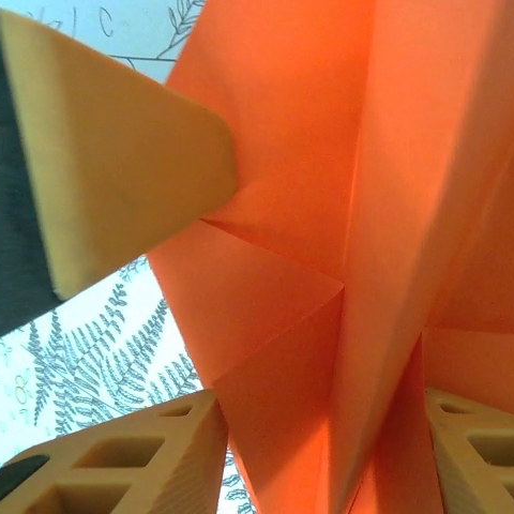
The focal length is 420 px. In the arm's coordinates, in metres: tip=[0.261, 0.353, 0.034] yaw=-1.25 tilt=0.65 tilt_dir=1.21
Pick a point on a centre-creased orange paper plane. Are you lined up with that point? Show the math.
Centre-creased orange paper plane: at (496, 265)
Going straight down, the gripper lands at: (329, 399)
Offset right in the picture: about 0.034 m
Offset up in the picture: about 0.032 m
Picture right, in the arm's axes = (cos(yaw), sin(yaw)) = (cos(-1.25), sin(-1.25)) = (0.315, -0.949)
Picture up, in the arm's axes = (-sin(yaw), cos(yaw)) = (0.949, 0.315)
Move = offset right * picture right + offset up * picture up = 0.034 * (0.315, -0.949) + 0.032 * (0.949, 0.315) = (0.041, -0.022) m
New position = tip + move = (0.261, 0.353) + (0.041, -0.022) = (0.302, 0.331) m
Distance to move = sqrt(0.041^2 + (-0.022)^2) = 0.047 m
Lined up (within 0.02 m)? 0.047 >= 0.02, so no
